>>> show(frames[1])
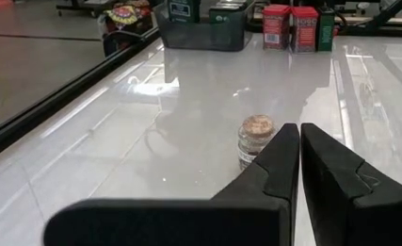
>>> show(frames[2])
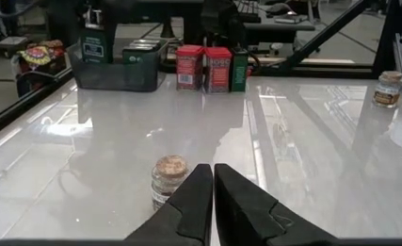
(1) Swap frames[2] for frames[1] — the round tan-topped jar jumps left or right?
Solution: right
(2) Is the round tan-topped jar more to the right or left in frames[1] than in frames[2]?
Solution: right
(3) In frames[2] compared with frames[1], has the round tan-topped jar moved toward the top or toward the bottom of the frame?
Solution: toward the bottom
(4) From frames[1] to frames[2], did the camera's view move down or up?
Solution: up
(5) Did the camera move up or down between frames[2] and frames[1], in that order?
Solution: down
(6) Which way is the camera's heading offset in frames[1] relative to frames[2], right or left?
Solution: left
